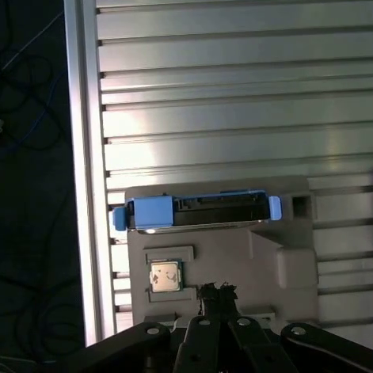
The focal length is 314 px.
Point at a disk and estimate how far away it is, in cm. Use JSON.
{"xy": [199, 212], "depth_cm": 21.7}
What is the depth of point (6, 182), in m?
1.16
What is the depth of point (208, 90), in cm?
37.7
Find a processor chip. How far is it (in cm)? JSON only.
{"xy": [165, 275], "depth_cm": 34.8}
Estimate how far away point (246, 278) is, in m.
0.36
